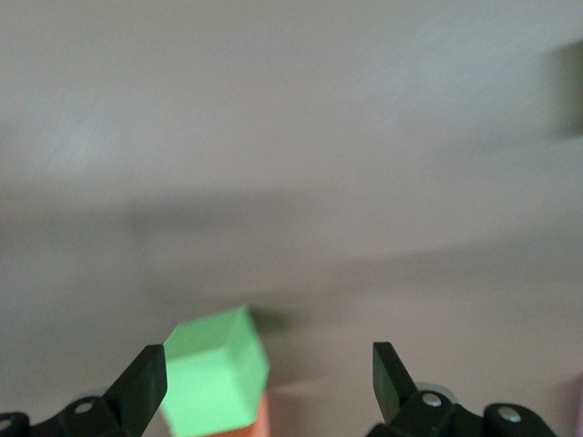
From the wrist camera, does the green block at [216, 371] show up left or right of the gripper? My answer: left.
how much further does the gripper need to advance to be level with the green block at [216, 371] 1.9in.
